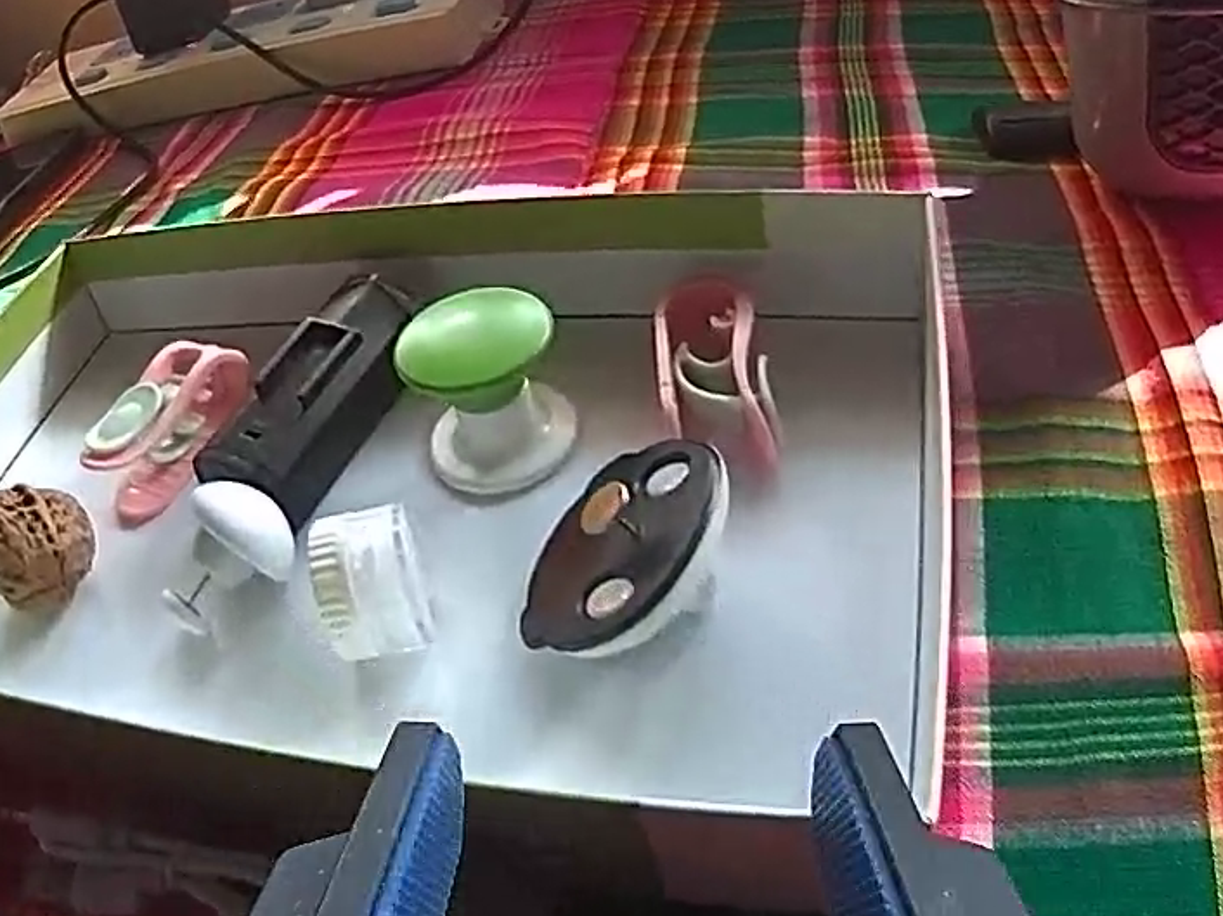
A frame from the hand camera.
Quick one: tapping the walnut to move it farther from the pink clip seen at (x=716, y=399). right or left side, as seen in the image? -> right
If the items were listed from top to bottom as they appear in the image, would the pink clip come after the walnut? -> no
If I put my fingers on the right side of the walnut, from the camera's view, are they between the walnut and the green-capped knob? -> yes
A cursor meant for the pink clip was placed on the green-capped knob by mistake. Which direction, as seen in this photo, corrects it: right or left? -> right
